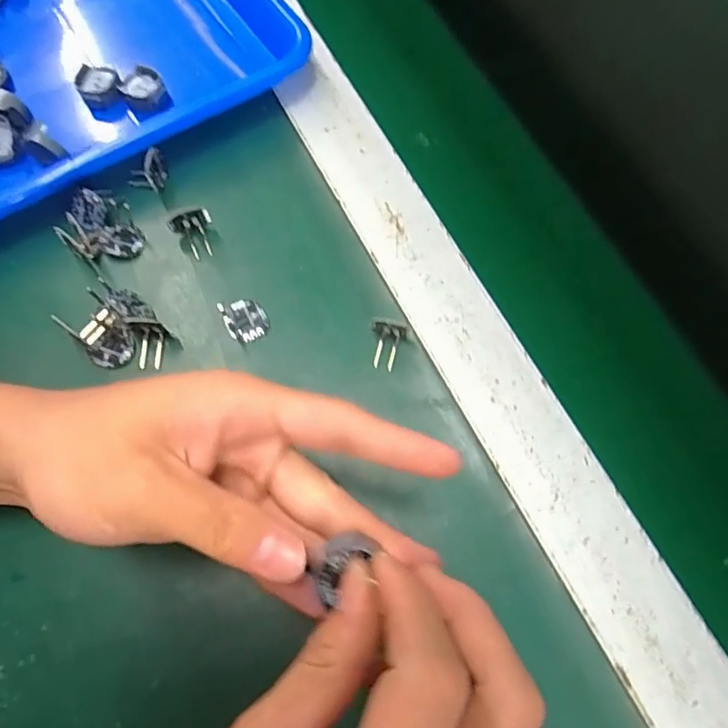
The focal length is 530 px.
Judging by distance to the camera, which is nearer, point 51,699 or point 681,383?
point 51,699

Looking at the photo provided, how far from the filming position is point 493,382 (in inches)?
11.36

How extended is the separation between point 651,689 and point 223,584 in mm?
203

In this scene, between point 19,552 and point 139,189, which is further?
point 139,189

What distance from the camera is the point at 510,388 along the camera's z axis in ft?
0.945

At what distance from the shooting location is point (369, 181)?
33.0 centimetres

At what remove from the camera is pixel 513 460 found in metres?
0.275

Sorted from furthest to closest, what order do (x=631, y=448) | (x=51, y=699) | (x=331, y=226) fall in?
(x=631, y=448), (x=331, y=226), (x=51, y=699)

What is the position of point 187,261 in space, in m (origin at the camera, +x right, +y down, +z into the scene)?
(-0.104, -0.060, 0.313)

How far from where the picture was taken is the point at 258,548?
0.171 meters

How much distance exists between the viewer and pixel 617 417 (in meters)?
0.369

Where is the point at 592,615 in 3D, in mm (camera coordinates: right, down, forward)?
(108, 119, 251)

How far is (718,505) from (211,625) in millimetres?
316

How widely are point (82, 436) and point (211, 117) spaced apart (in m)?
0.250

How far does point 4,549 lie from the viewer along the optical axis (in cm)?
25.2

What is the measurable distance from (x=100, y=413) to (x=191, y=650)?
13.1cm

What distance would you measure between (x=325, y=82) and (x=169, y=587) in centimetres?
32.3

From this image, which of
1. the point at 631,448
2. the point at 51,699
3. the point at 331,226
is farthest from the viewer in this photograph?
the point at 631,448

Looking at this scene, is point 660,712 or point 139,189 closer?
point 660,712

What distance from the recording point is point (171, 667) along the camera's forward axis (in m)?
0.241

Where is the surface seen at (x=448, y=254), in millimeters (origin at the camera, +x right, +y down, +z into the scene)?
(50, -65, 315)

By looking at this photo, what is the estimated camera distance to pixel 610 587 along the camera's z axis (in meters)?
0.255

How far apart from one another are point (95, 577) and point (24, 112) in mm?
272
